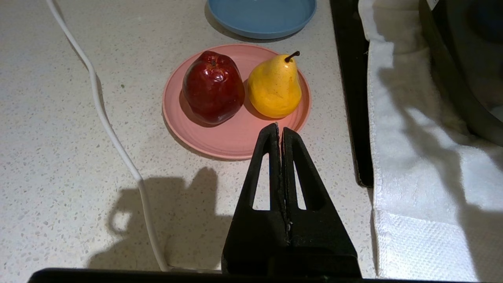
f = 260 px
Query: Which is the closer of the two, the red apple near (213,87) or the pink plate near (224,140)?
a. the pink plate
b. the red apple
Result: b.
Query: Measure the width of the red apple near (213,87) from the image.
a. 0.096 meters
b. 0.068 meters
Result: b.
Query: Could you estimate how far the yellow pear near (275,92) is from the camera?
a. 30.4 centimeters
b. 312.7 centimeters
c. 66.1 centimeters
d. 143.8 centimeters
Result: a.
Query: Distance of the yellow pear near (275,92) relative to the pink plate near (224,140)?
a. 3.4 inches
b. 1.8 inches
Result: a.
